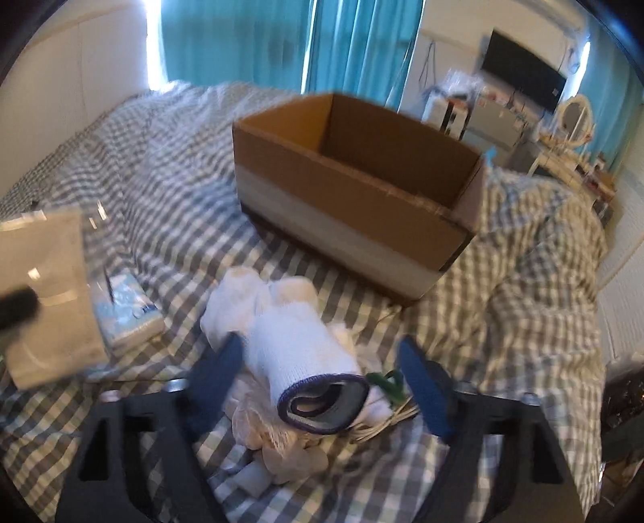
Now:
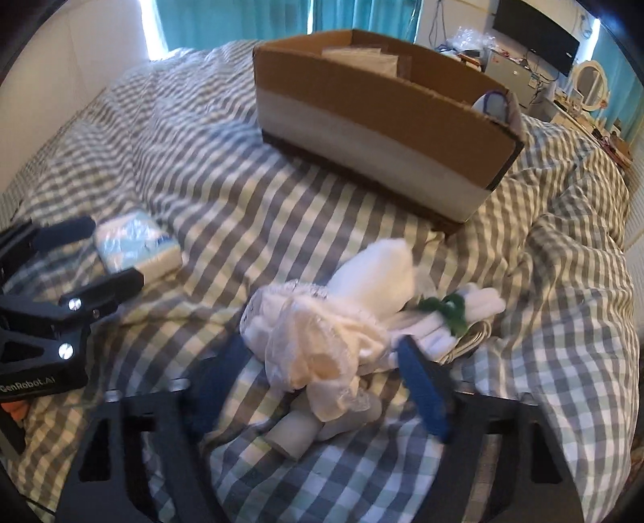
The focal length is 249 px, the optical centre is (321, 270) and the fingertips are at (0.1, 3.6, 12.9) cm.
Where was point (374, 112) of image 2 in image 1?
[335, 204]
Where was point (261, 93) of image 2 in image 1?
[238, 168]
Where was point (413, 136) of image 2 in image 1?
[370, 227]
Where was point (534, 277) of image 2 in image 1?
[485, 346]
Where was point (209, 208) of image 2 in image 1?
[190, 279]
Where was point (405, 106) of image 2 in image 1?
[362, 201]
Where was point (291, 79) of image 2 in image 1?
[264, 161]
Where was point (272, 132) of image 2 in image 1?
[249, 205]
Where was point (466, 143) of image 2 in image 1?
[418, 234]
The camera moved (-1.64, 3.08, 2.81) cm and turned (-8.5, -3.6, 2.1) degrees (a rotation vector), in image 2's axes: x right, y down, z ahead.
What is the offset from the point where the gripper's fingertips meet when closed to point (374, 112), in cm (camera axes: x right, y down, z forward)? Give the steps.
Match in image 1: (335, 204)
Lens distortion: too large to triangulate
Depth ~ 13.9 cm
Right of the camera ~ 3.6 cm
Down from the camera ~ -10.5 cm
From the fingertips = (right, down, depth) - fingertips = (3.6, -10.5, 13.9) - (0.1, 3.6, 12.9) = (3.5, -14.1, 1.0) cm
Would the fingertips close on that exact spot? no
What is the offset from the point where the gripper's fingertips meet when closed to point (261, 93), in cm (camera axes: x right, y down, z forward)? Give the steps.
Match in image 1: (238, 168)
Lens distortion: too large to triangulate
Depth ~ 17.2 cm
Right of the camera ~ -5.2 cm
Down from the camera ~ -15.4 cm
From the fingertips = (right, down, depth) - fingertips = (-5.2, -15.4, 17.2) - (0.1, 3.6, 12.9) = (-5.3, -19.0, 4.3) cm
Would the fingertips close on that exact spot? no
